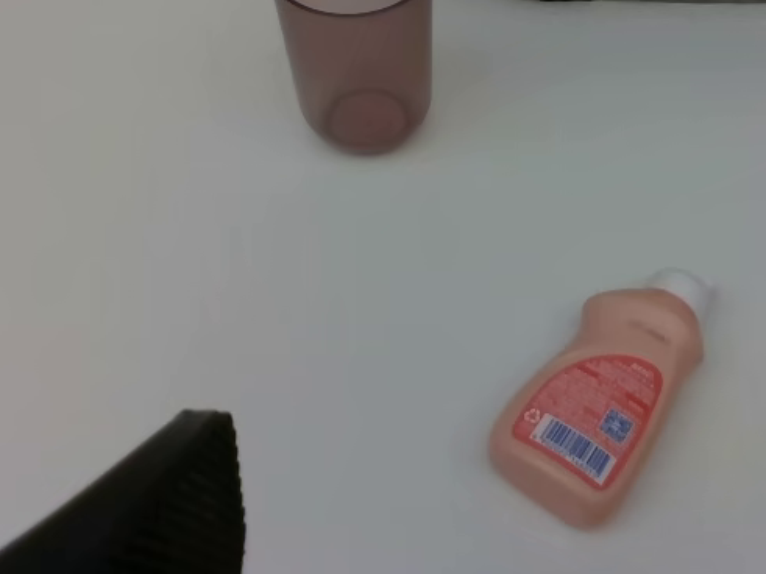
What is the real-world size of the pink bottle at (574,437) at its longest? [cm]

approx. 11.5 cm

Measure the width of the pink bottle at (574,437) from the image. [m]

approx. 0.047 m

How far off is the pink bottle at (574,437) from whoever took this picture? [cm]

approx. 35.5 cm

